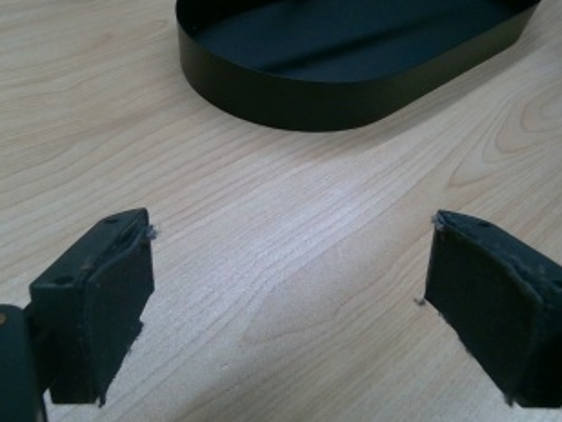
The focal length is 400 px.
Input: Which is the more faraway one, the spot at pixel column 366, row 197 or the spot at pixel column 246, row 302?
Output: The spot at pixel column 366, row 197 sits farther back.
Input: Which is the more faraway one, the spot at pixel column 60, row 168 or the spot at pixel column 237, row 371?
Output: The spot at pixel column 60, row 168 sits farther back.
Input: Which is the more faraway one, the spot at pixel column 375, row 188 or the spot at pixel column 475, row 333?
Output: The spot at pixel column 375, row 188 sits farther back.
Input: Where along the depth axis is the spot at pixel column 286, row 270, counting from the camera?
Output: Around 161 mm.
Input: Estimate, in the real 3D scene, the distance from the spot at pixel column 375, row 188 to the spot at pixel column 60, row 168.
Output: Around 152 mm.
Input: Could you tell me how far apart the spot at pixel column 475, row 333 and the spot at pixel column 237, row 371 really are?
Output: 79 mm
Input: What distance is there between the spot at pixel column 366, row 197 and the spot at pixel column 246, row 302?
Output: They're about 80 mm apart.
